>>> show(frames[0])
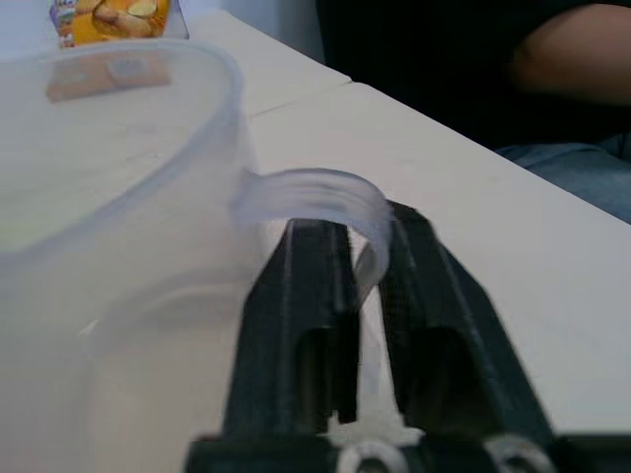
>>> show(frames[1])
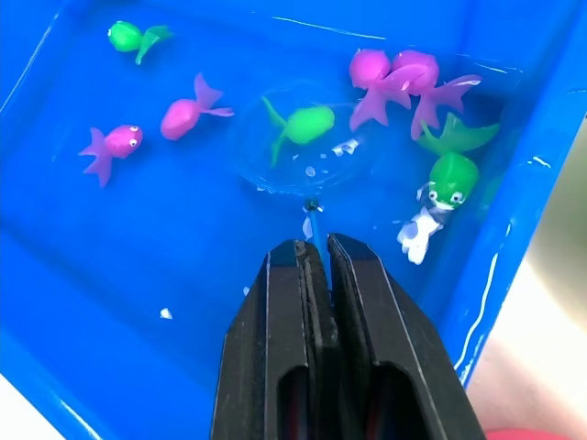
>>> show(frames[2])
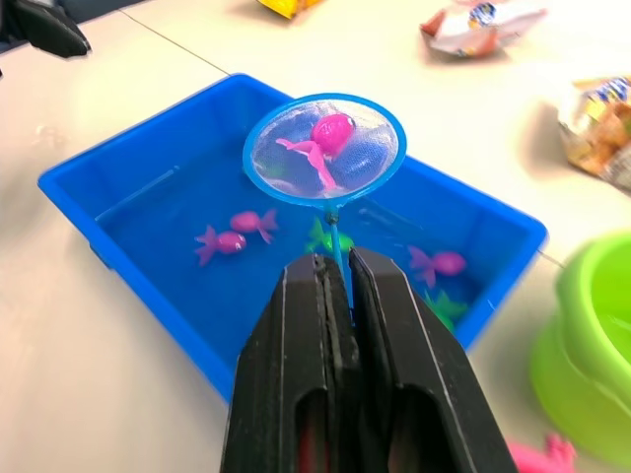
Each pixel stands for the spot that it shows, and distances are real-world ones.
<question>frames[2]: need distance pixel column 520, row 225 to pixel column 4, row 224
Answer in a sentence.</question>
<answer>Measured point to point, pixel column 520, row 225 and pixel column 4, row 224 are 16.1 in apart.</answer>
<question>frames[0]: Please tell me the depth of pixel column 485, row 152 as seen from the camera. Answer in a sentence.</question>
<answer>The distance between the lens and pixel column 485, row 152 is 9.0 in.</answer>
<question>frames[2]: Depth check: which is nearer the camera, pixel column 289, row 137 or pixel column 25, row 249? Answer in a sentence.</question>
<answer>When pixel column 289, row 137 and pixel column 25, row 249 are compared by distance to the camera, the closer is pixel column 289, row 137.</answer>
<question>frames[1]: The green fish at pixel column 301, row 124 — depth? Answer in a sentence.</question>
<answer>Looking through the camera, the green fish at pixel column 301, row 124 is about 6.4 in away.</answer>
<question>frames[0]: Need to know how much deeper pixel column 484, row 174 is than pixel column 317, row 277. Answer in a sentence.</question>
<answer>Taking pixel column 317, row 277 as the reference, pixel column 484, row 174 is farther away by 5.9 in.</answer>
